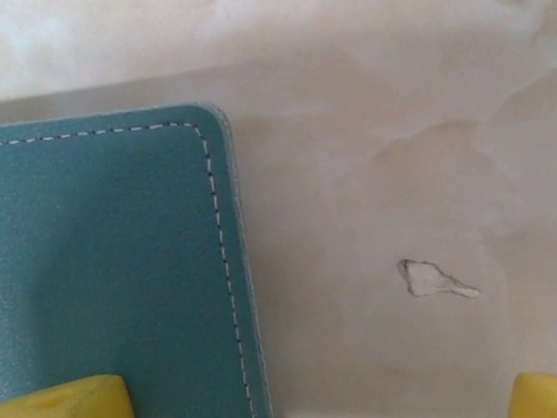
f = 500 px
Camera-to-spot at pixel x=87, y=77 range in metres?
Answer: 0.091 meters
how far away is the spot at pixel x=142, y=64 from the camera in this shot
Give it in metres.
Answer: 0.091 meters
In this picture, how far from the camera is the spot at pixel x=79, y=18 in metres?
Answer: 0.090 meters
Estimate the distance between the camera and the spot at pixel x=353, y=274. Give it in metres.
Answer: 0.096 meters
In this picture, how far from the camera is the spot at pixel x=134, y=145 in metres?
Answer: 0.087 meters
